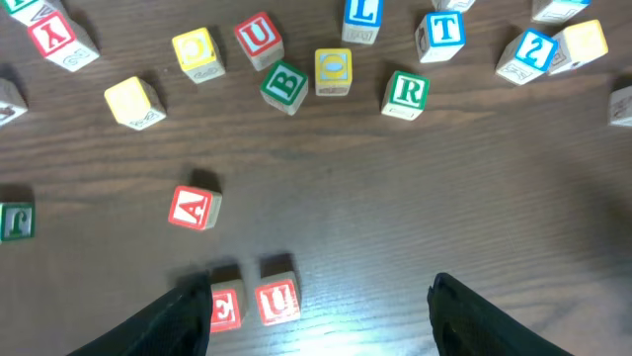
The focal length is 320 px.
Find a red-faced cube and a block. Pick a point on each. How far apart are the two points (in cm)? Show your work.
Red-faced cube: pixel (196, 203), depth ≈ 25.4 cm
Block: pixel (260, 40), depth ≈ 26.2 cm
Offset in the image plane ≈ 14.2 cm
Depth offset = 26.2 - 25.4 = 0.8 cm
Distance = sqrt(offset in the image plane^2 + depth offset^2) = sqrt(14.2^2 + 0.8^2) = 14.2 cm
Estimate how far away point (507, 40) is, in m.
0.30
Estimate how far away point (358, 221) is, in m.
0.28
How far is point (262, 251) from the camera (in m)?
0.28
